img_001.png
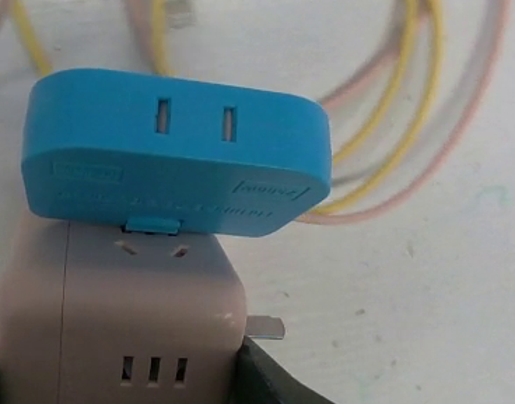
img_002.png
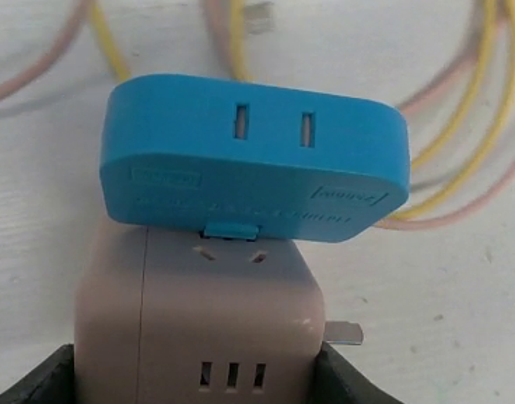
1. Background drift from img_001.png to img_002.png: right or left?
right
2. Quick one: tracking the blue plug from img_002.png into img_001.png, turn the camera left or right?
left
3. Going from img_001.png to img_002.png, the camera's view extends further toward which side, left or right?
left
